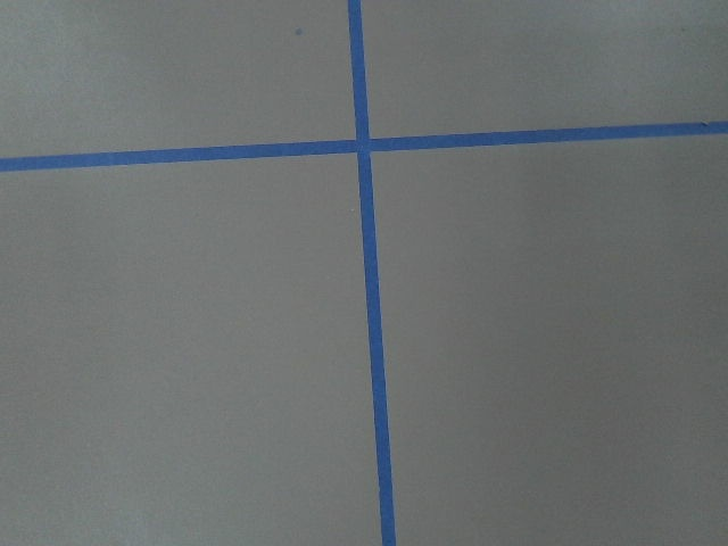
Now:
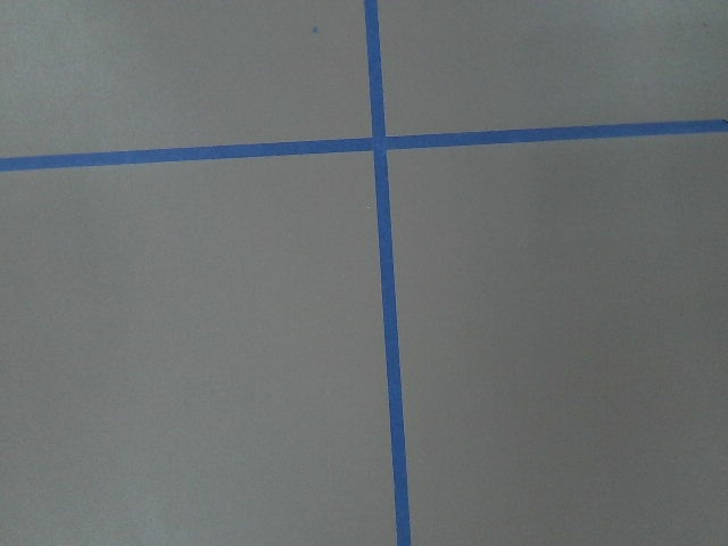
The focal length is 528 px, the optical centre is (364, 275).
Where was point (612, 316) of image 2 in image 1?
[594, 317]
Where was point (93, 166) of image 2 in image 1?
[75, 168]
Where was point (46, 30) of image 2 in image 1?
[26, 30]
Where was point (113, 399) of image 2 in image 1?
[95, 403]
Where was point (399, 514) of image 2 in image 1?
[384, 515]
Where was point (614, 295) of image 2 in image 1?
[596, 295]
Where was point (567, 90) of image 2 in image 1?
[548, 93]
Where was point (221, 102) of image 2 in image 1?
[204, 104]
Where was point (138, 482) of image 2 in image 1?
[121, 486]
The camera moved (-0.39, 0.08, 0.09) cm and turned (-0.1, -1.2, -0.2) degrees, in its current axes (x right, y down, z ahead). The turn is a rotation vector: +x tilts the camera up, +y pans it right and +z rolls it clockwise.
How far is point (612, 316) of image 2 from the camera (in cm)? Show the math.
In image 1: (594, 317)
Lens distortion: small
With the camera's turn undone = (594, 317) rotated by (0.1, 1.2, 0.2) degrees = (607, 317)
Disparity in x = 607 - 612 = -5 px, too small to triangulate
Depth by eye ~ 39.5 cm
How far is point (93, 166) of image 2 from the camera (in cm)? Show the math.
In image 1: (75, 168)
Lens distortion: small
With the camera's turn undone = (75, 168) rotated by (0.1, 1.2, 0.2) degrees = (89, 167)
Disparity in x = 89 - 93 = -4 px, too small to triangulate
Depth by eye ~ 39.6 cm
